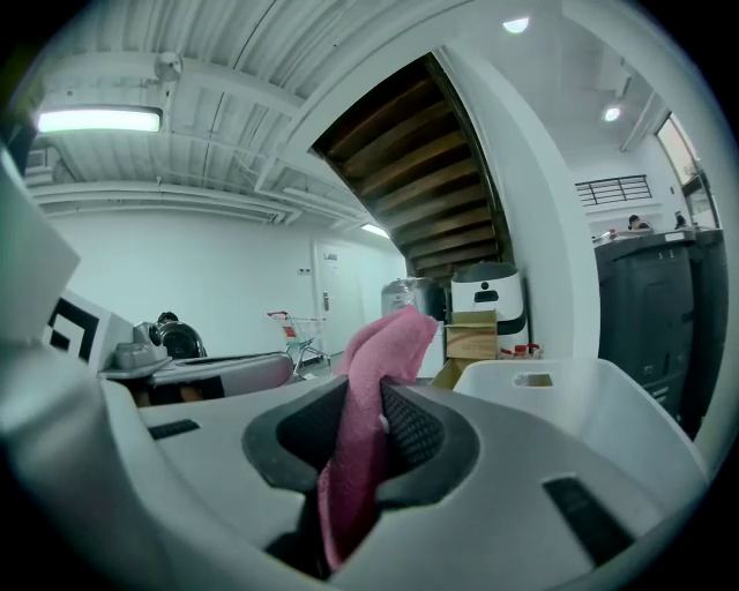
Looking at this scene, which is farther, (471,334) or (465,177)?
(465,177)

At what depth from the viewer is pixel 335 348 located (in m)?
2.964

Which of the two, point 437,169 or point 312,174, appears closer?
point 437,169

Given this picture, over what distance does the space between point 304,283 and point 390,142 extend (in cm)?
221.6

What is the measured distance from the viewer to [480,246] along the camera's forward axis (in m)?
1.977

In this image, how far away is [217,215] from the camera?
176.6 centimetres

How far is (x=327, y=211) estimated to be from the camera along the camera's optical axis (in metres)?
2.507

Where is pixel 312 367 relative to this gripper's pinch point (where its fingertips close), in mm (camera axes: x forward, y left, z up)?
(2293, 794, -1093)

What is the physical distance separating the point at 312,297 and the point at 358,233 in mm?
1848

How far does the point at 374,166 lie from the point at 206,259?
221.3 cm

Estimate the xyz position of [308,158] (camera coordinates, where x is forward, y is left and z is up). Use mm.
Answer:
(1427, 564, 1291)

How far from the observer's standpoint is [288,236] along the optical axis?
100.28 inches

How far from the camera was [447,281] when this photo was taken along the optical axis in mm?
2423

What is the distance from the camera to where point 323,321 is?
2.680 m

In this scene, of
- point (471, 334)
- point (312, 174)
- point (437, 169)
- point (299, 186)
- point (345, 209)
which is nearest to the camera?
point (471, 334)

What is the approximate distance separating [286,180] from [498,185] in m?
2.537

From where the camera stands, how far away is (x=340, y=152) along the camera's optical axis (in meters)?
1.460

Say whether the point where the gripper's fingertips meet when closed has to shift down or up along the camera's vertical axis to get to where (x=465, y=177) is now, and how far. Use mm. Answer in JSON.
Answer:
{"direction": "up", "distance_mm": 1096}

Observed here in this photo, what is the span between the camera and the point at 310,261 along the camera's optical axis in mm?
2810

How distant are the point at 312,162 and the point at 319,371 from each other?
2548 mm

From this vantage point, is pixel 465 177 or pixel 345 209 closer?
pixel 465 177

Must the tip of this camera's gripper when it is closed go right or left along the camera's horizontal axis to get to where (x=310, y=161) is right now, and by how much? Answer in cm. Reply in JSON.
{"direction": "left", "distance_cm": 55.4}

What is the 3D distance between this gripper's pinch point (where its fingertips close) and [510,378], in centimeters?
31.8

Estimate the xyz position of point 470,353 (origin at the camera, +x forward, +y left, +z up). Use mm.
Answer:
(942, -637, -389)

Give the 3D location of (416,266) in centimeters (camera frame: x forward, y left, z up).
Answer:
(260.3, -76.3, 37.4)

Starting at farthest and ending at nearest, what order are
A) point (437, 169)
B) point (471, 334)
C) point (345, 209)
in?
point (345, 209) > point (437, 169) > point (471, 334)

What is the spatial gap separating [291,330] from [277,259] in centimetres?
107.5
